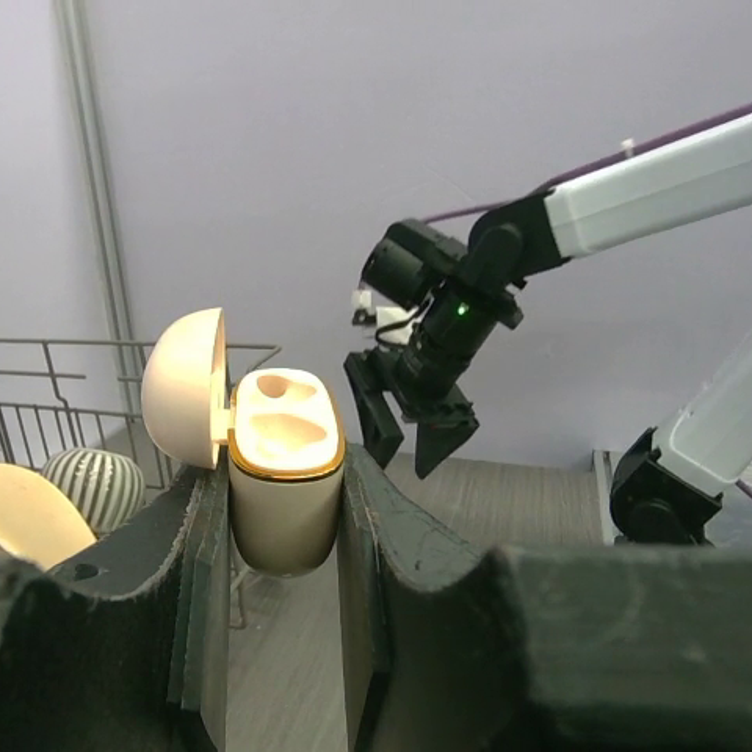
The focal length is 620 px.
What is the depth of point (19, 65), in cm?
80.1
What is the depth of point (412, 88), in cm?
75.0
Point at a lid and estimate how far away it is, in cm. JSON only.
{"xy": [185, 415], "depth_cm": 11.2}
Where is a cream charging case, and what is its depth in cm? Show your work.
Location: (279, 430)
Opposite edges: (171, 325), (334, 537)
Span in the image = √((334 - 171)² + (537 - 325)²) = 267 px
Physical span ≈ 5.3 cm
Depth = focal length × physical span / span in the image = 620 × 5.3 / 267 = 12.3 cm
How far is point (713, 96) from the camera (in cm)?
64.7
